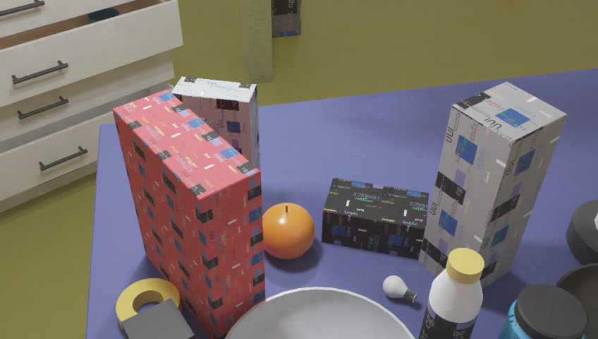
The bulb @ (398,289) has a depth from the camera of 0.615m.
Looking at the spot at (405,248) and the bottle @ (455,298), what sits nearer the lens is the bottle @ (455,298).
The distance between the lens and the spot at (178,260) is 0.567m.
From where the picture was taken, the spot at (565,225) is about 0.721m away.
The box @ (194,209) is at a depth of 0.466m.
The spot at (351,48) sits 2.695m from the camera.
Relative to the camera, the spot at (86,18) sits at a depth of 1.720m.
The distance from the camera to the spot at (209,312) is 0.551m.
